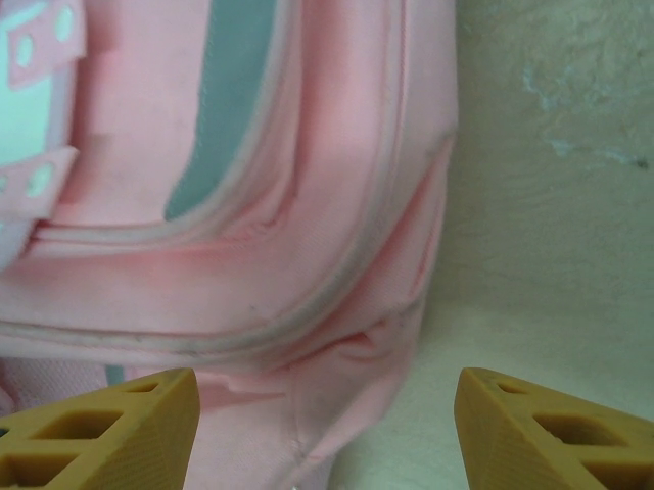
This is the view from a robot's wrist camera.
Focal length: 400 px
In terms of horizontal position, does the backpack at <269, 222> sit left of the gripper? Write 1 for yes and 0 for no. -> 1
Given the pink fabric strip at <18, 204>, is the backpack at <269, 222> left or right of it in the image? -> right
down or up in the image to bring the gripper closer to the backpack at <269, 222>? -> up
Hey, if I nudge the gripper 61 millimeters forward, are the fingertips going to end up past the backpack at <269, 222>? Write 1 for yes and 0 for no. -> 1
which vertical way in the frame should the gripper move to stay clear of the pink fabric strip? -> down
